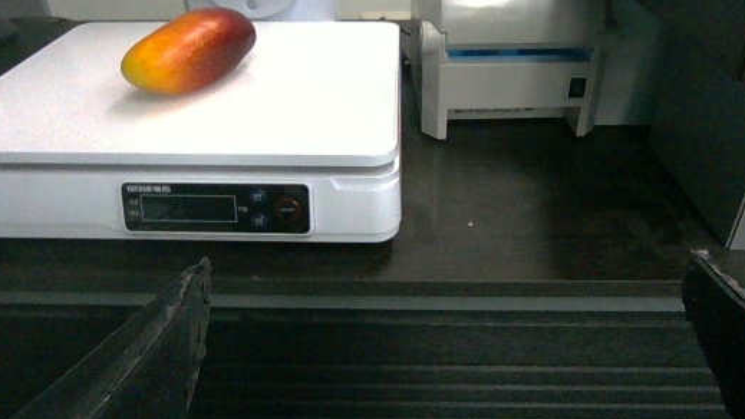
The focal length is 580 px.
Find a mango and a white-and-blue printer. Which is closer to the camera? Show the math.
Mango: pixel (185, 55), depth ≈ 44.4 cm
White-and-blue printer: pixel (508, 9), depth ≈ 51.8 cm
Comparison: 44.4 < 51.8
Closer to the camera: mango
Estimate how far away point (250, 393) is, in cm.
46.4
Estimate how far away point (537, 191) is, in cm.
50.9
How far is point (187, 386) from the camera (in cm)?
9.0
